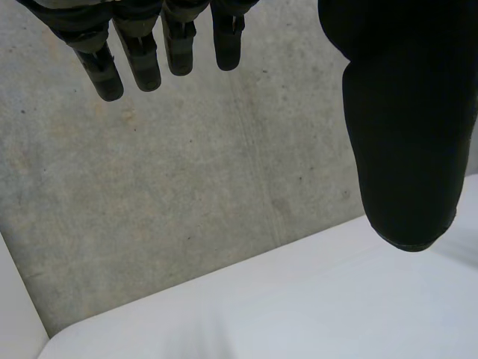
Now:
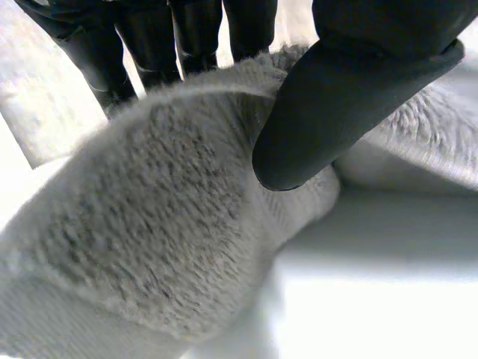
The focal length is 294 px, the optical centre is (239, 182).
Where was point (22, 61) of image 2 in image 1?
[51, 246]
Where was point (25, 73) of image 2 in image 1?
[52, 255]
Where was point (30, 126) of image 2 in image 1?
[52, 297]
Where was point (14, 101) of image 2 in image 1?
[41, 278]
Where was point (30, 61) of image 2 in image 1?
[58, 245]
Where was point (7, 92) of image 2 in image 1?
[36, 271]
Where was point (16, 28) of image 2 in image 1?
[49, 222]
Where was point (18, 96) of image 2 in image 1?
[44, 274]
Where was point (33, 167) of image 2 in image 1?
[50, 335]
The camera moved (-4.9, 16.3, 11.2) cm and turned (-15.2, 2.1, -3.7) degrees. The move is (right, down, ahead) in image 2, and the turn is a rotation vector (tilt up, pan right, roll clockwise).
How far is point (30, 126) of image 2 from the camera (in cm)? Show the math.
In image 1: (52, 297)
Lens distortion: small
Corrected for the turn = (52, 297) rotated by (15.2, -2.1, 3.7) degrees = (44, 204)
Parallax in y = 204 − 126 = 78 px
Pixels from centre = 204 − 182 = 22 px
Depth = (focal length × move down − pixels from centre × move ahead) ÷ parallax = (294 × 16.3 − 22 × 11.2) ÷ 78 = (4792.2 − 246.4) ÷ 78 = 4545.8 ÷ 78 = 58.3 cm
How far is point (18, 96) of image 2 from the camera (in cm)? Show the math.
In image 1: (44, 274)
Lens distortion: small
Corrected for the turn = (44, 274) rotated by (15.2, -2.1, 3.7) degrees = (33, 182)
Parallax in y = 182 − 96 = 86 px
Pixels from centre = 182 − 182 = 0 px
Depth = (focal length × move down − pixels from centre × move ahead) ÷ parallax = (294 × 16.3 − 0 × 11.2) ÷ 86 = (4792.2 − 0) ÷ 86 = 4792.2 ÷ 86 = 55.7 cm
